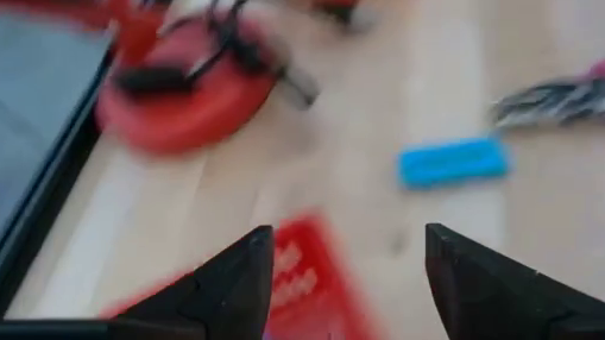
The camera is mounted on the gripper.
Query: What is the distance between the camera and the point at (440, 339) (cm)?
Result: Depth: 18.1 cm.
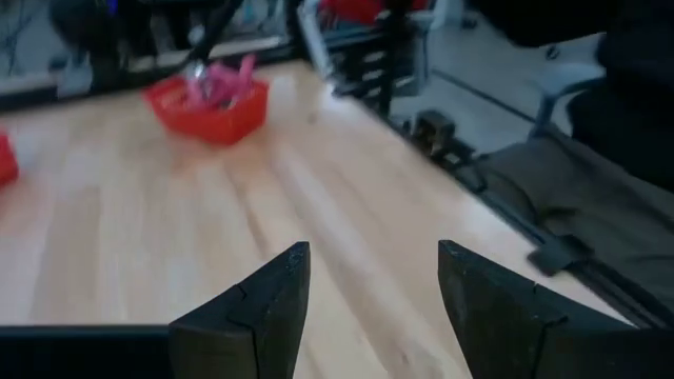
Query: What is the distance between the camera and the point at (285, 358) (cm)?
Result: Depth: 7.8 cm.
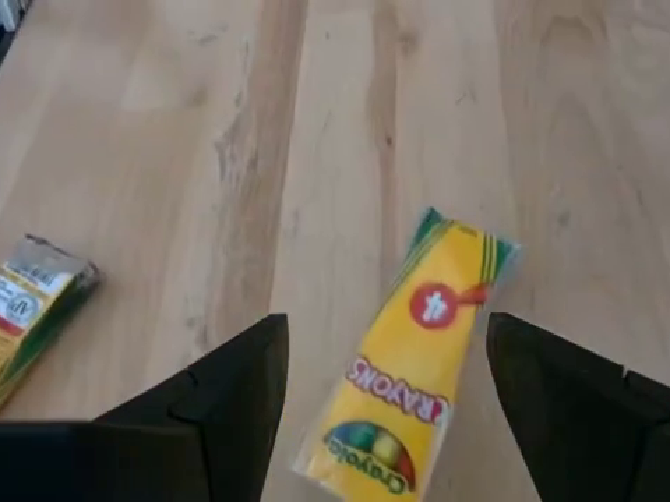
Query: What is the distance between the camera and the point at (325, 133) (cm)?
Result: Depth: 17.9 cm.
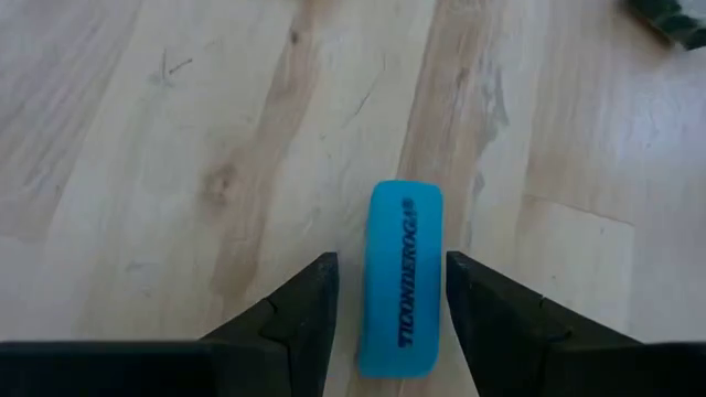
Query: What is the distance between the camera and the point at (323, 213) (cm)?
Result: Depth: 12.2 cm.
